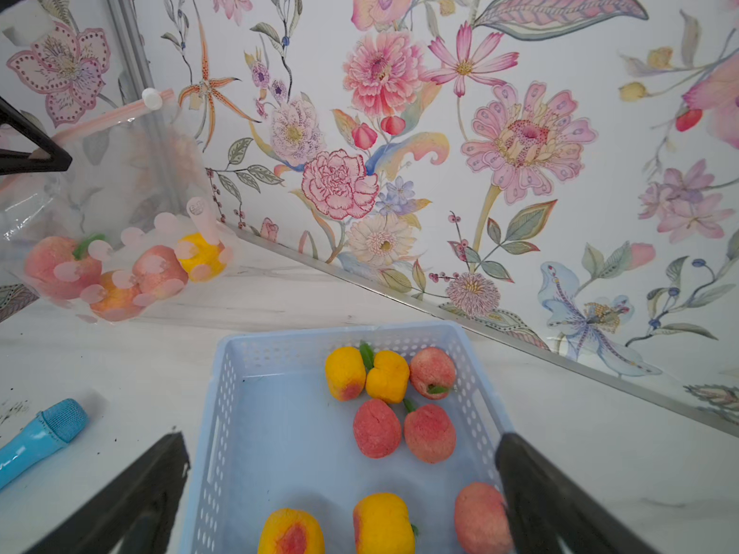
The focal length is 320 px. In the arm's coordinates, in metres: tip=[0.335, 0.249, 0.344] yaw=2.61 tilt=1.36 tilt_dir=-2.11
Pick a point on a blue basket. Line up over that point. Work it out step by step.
Blue basket: at (337, 333)
Spot straight below the gripper: below the picture
Error right in the picture ≈ 0.008 m
Error up in the picture ≈ 0.253 m
Picture right, in the arm's axes = (cos(yaw), sin(yaw)) = (cos(2.61), sin(2.61)) = (-0.862, 0.507)
Picture up, in the arm's axes = (-sin(yaw), cos(yaw)) = (-0.507, -0.862)
Move = error right × picture right + error up × picture up = 0.008 × (-0.862, 0.507) + 0.253 × (-0.507, -0.862) = (-0.135, -0.214) m
Target = tip + move = (0.335, 0.249) + (-0.135, -0.214) = (0.200, 0.035) m
Length of the move = √((-0.135)² + (-0.214)²) = 0.253 m
Lined up before moving (within 0.02 m)? 0.253 ≥ 0.02, so no
